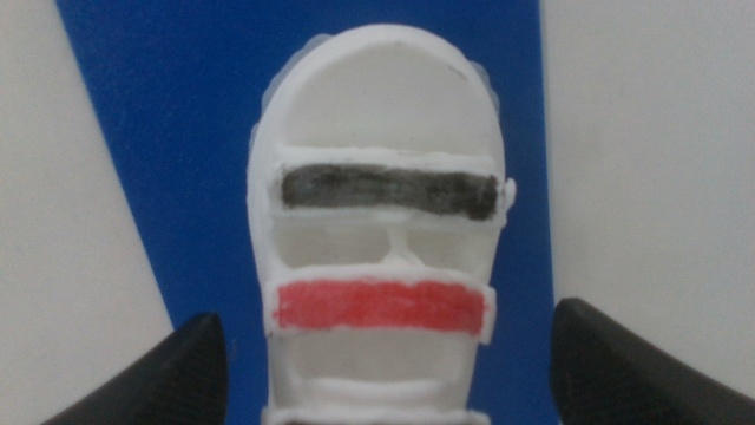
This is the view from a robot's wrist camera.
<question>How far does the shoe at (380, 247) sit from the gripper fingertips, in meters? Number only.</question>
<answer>0.032</answer>
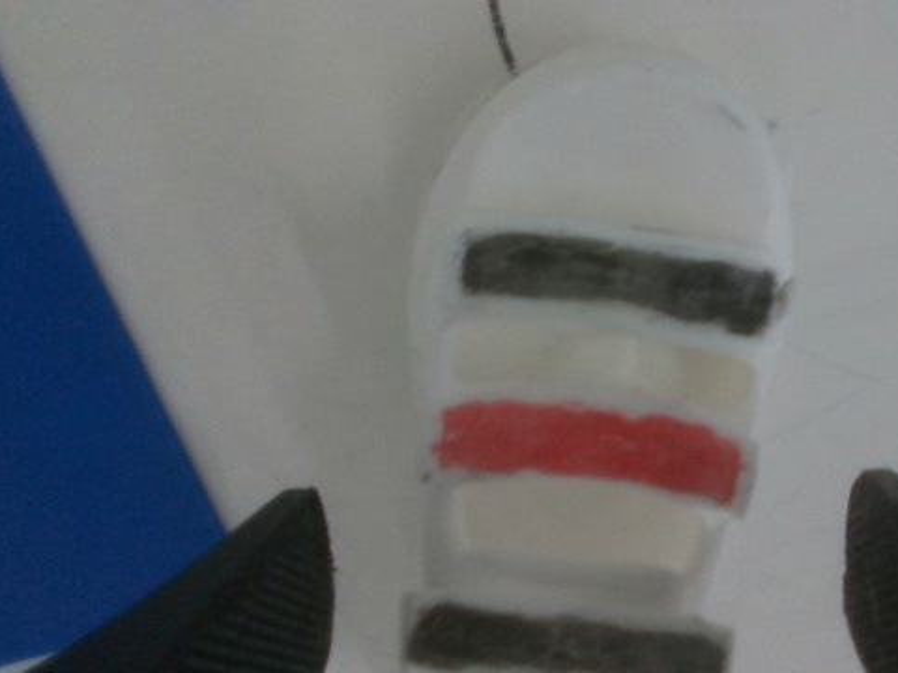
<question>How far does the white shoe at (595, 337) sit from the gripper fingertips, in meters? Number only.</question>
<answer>0.035</answer>
